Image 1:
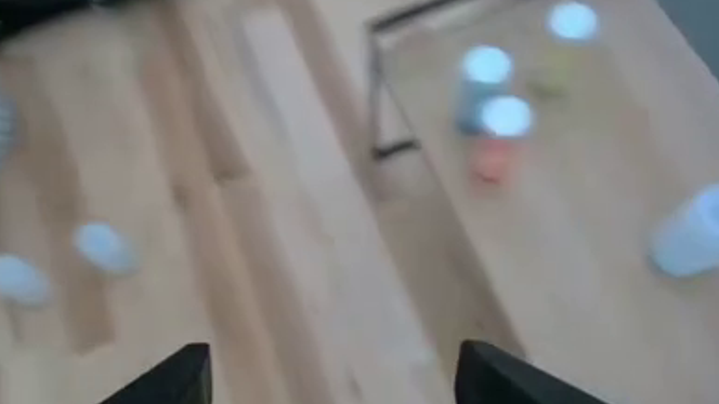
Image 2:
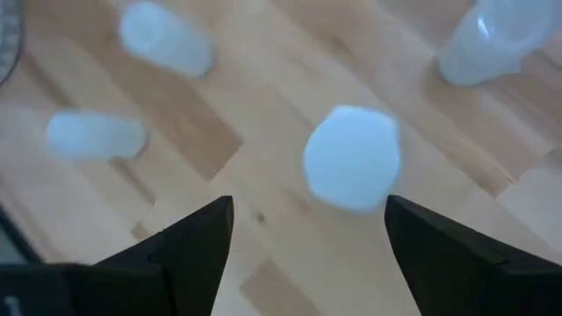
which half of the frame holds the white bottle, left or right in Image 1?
right
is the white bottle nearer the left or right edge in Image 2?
left
